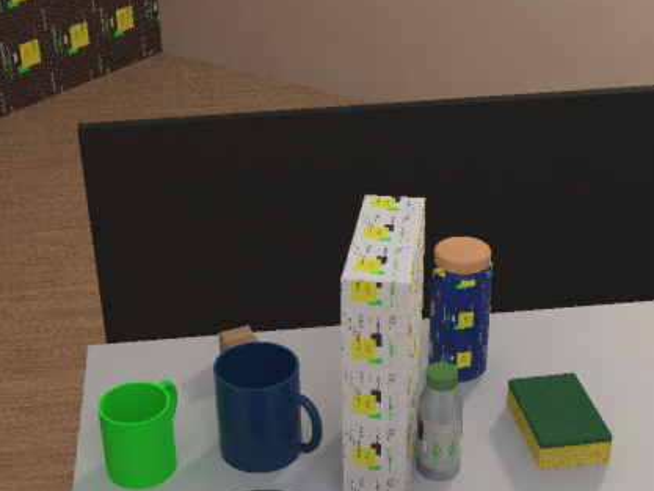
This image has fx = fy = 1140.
### Which of these two is further from the camera: the spot at <485, 344>, the box @ <381, 352>?
the spot at <485, 344>

### Let me check the distance from the mug @ <138, 443> to the spot at <576, 461>. Give it in centimetres.
roughly 42.8 centimeters

### How far is the sponge @ <559, 421> from where the picture was taken in centimetres?
roughly 113.9 centimeters

### Depth to the mug @ <138, 443>, please. Give it in centimetres.
roughly 107.9 centimeters

### Who's closer to the camera, the spot at <512, 170> or the spot at <356, 234>?
the spot at <356, 234>

### I'd like the distance from the camera to the spot at <576, 461>. Give it in centimetres.
roughly 112.4 centimeters

### Please determine how far apart the sponge @ <559, 421> and the box @ <381, 352> are. Give it in centimetres.
roughly 25.3 centimeters

